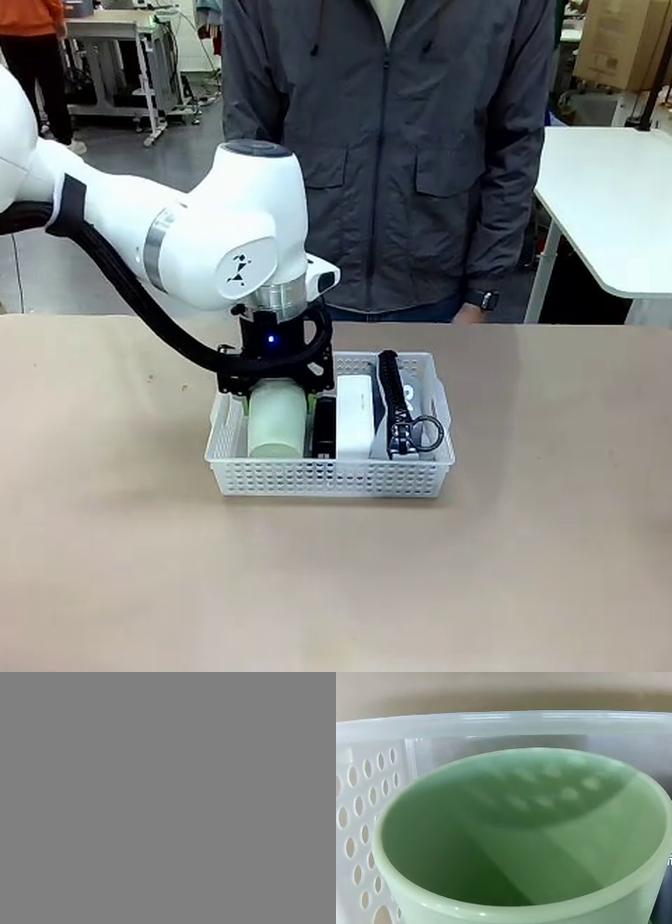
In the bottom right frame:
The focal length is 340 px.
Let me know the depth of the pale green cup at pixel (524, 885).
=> Approximately 13.9 cm.
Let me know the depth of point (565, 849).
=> Approximately 12.8 cm.
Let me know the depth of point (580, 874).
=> Approximately 12.8 cm.
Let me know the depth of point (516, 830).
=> Approximately 12.8 cm.
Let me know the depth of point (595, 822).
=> Approximately 11.7 cm.
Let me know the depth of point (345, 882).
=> Approximately 11.6 cm.
